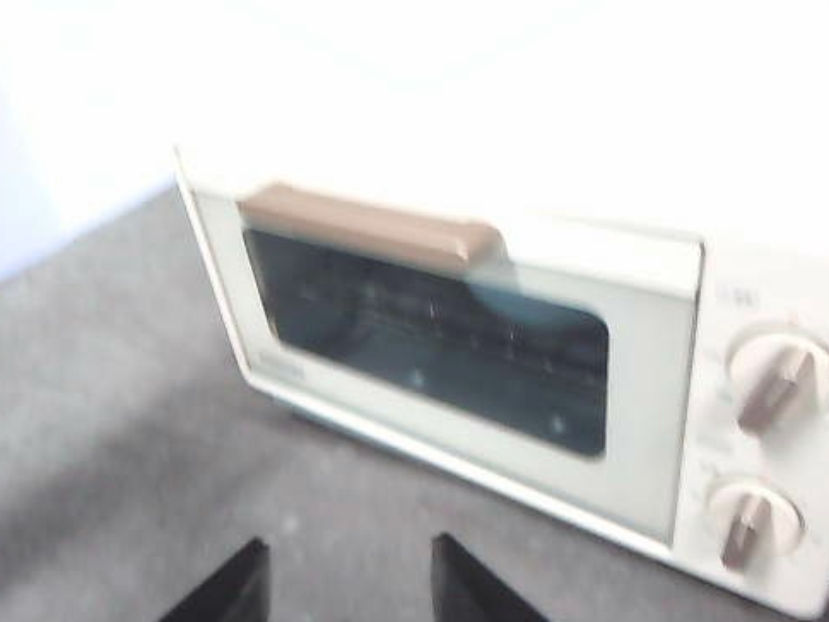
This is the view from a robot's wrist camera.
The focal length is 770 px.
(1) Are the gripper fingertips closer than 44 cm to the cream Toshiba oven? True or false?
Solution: true
